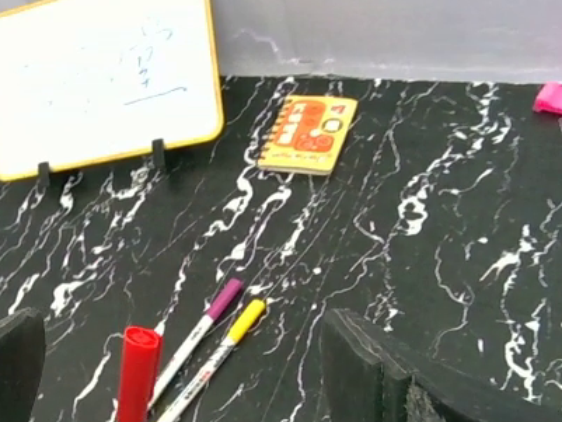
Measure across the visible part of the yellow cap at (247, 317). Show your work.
Real size ≈ 4.2 cm
Edge pixels: (231, 338), (262, 300)
Size in the image = √((262 − 231)² + (338 − 300)²) = 49 px
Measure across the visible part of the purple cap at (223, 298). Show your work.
Real size ≈ 4.1 cm
Edge pixels: (210, 317), (238, 280)
Size in the image = √((238 − 210)² + (317 − 280)²) = 46 px
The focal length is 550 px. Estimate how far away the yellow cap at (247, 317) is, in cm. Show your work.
Distance from the camera = focal length × real size ÷ size in the image = 550 × 4.2 ÷ 49 = 47.1 cm
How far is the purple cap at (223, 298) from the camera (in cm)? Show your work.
Distance from the camera = focal length × real size ÷ size in the image = 550 × 4.1 ÷ 46 = 49.0 cm
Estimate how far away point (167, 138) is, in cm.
60.8
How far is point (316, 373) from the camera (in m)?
0.426
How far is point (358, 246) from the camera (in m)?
0.482
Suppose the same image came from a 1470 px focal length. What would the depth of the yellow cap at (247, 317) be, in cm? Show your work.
Distance from the camera = focal length × real size ÷ size in the image = 1470 × 4.2 ÷ 49 = 126.0 cm
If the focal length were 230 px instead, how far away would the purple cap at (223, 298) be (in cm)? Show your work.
Distance from the camera = focal length × real size ÷ size in the image = 230 × 4.1 ÷ 46 = 20.5 cm
